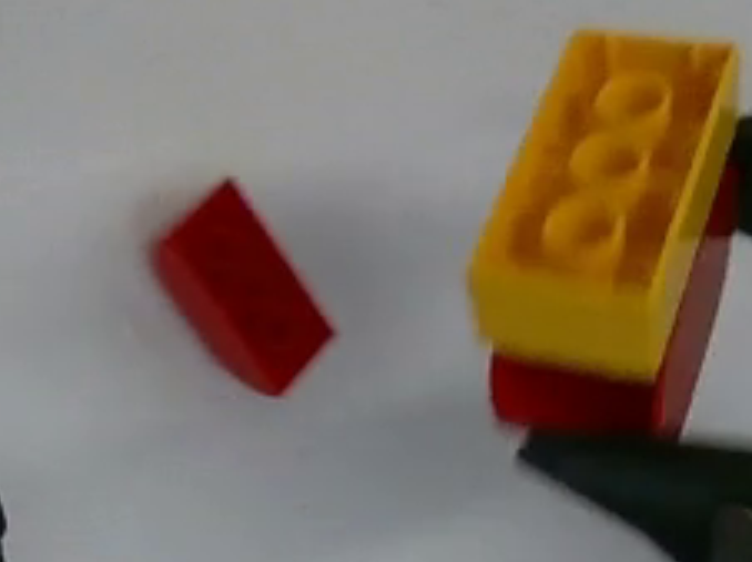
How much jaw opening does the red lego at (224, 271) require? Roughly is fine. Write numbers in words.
four centimetres
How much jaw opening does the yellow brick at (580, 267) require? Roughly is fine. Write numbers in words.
three centimetres
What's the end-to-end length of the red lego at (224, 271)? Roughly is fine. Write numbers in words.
six centimetres
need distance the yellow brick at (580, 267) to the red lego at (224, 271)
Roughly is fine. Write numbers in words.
twenty centimetres
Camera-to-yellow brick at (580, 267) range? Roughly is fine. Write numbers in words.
twenty-one centimetres
